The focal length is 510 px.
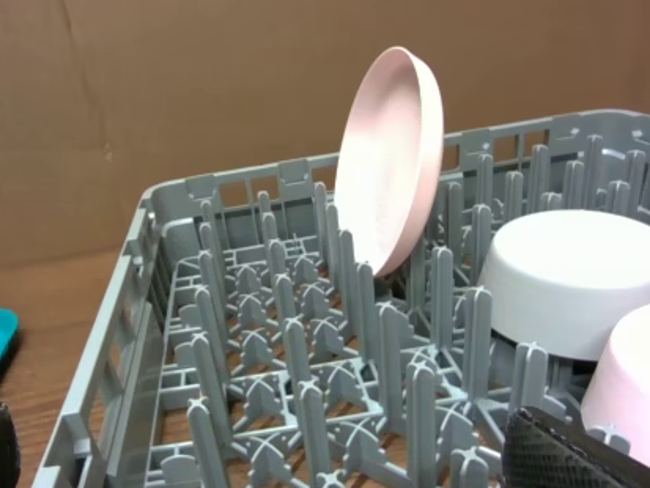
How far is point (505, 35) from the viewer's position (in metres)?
0.591

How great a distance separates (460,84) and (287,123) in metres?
0.202

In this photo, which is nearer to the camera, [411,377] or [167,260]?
[411,377]

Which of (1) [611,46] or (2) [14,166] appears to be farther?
(1) [611,46]

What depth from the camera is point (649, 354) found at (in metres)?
0.244

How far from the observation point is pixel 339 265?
435mm

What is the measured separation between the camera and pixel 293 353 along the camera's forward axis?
0.966 feet

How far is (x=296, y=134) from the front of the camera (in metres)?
0.590

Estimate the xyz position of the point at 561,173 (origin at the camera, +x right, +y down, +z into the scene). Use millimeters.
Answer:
(248, -75, 579)

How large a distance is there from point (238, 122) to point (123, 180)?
0.497 feet

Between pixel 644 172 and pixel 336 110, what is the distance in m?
0.310

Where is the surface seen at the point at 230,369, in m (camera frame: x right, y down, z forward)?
(-0.073, 0.096, 0.384)

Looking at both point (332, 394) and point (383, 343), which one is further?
point (332, 394)

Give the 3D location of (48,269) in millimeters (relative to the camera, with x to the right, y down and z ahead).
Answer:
(-333, 31, 576)

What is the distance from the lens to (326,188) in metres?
0.538

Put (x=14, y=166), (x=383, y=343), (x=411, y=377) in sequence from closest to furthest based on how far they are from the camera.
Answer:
1. (x=411, y=377)
2. (x=383, y=343)
3. (x=14, y=166)

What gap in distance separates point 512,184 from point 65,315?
1.507 feet

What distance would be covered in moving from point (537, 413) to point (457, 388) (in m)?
0.254

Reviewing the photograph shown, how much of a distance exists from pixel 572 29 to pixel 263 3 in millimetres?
344

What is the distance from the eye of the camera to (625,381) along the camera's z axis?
0.238 m

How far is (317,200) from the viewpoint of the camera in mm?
492

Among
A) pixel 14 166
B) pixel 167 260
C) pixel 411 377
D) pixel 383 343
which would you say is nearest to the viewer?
pixel 411 377

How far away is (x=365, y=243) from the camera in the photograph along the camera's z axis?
454 millimetres
